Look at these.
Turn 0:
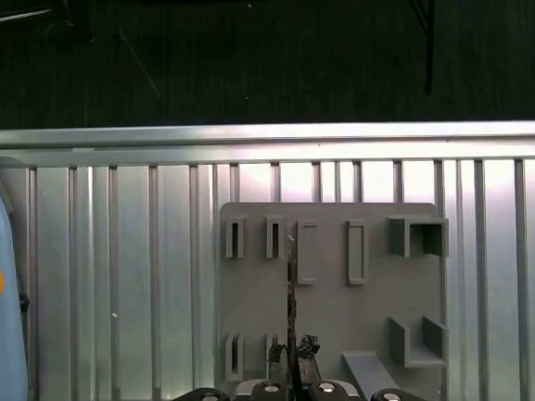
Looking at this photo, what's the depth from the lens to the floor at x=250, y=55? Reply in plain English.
The depth is 117.8 cm.
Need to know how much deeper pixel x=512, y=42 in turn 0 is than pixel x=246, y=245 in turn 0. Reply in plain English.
About 83.5 cm.
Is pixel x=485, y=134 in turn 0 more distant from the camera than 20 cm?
yes
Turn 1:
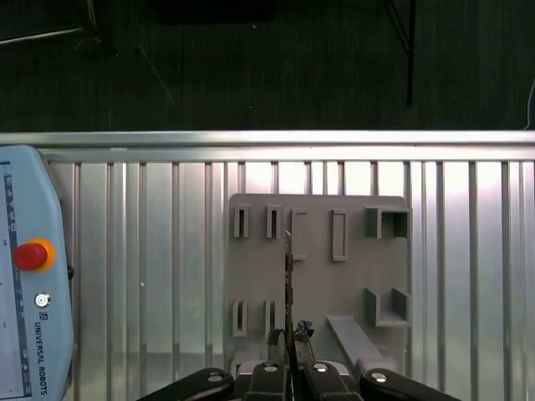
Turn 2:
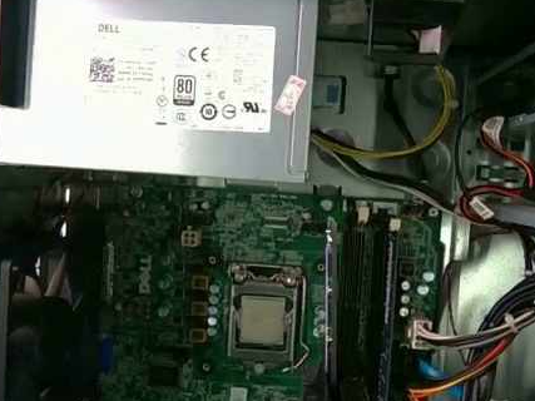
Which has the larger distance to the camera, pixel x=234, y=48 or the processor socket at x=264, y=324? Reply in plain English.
It would be the processor socket at x=264, y=324.
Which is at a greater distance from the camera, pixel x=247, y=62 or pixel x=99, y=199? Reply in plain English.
It would be pixel x=99, y=199.
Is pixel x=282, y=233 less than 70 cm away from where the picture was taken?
yes
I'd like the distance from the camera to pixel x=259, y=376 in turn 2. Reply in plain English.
Maybe 34.7 cm.
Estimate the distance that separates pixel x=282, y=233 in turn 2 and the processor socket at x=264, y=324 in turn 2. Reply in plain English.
6.2 cm or so.
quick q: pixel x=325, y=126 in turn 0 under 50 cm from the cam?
yes
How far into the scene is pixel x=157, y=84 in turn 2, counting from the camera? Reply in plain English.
That's 20.2 cm.
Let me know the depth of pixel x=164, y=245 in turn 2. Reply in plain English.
Around 34.9 cm.
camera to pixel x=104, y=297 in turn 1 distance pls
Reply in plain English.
I'd say 39.5 cm.
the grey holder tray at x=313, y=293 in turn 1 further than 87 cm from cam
no
